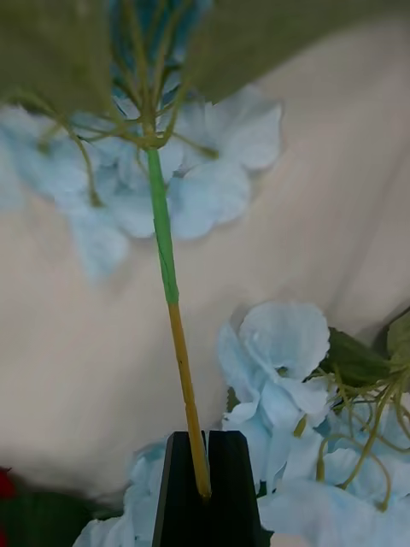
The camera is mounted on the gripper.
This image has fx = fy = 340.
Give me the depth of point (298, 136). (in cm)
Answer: 16.2
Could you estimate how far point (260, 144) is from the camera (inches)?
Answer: 6.4
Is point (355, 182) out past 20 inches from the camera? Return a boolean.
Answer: false
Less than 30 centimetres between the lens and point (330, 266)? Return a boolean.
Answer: true
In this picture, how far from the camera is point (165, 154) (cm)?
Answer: 16.1
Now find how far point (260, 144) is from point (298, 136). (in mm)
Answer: 19
